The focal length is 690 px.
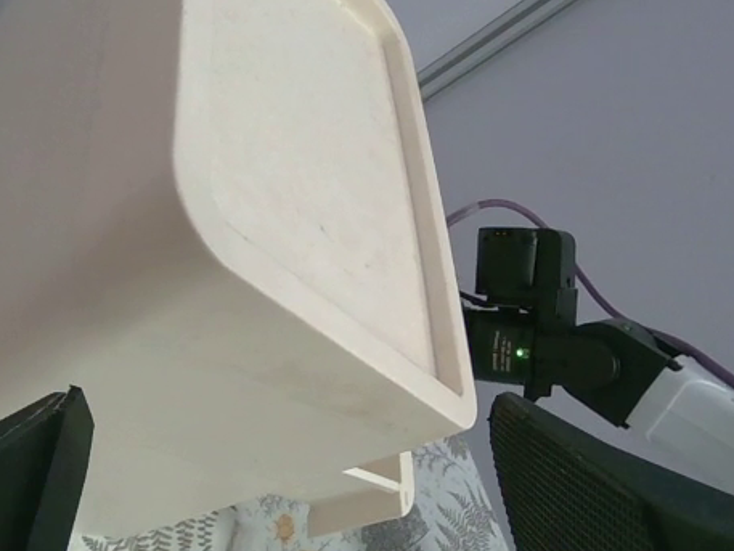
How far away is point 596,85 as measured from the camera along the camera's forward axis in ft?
2.64

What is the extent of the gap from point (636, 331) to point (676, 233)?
315mm

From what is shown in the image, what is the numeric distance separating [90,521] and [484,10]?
0.68 m

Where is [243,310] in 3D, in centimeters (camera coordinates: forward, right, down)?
(20.3, -3.7, 1.1)

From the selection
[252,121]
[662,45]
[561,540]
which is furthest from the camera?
[662,45]

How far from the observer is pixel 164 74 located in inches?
8.15

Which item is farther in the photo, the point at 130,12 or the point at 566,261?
the point at 566,261

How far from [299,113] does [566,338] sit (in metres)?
0.29

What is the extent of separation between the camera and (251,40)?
0.30m

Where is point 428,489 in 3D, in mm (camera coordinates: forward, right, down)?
(713, 61, 221)

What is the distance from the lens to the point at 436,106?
2.956ft

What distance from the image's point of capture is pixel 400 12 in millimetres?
739

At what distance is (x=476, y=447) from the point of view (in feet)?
2.75

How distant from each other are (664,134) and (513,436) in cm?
72.2

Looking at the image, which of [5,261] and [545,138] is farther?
[545,138]

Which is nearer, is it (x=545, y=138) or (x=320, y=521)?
(x=320, y=521)

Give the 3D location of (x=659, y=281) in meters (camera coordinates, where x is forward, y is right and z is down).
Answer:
(0.780, 0.312, 0.008)

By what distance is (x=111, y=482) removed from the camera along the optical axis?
31.9cm

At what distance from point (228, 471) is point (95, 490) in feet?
0.24

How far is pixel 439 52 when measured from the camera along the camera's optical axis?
0.86 m

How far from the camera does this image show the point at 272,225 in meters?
0.26

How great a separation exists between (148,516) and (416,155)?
25.1cm

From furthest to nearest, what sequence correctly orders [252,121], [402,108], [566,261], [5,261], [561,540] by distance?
[566,261] → [402,108] → [252,121] → [5,261] → [561,540]
